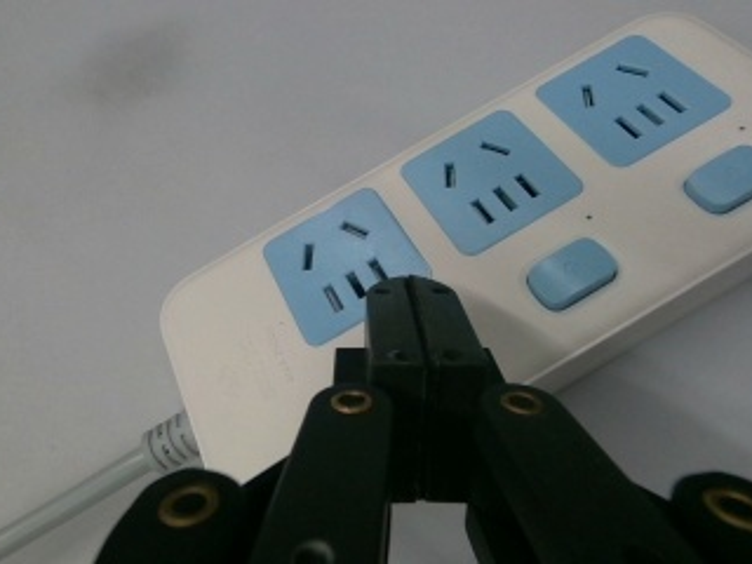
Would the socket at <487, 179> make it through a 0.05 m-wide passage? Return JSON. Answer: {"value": true}
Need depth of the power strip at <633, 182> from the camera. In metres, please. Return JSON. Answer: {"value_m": 0.118}
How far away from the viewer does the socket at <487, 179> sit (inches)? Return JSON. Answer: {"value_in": 5.0}
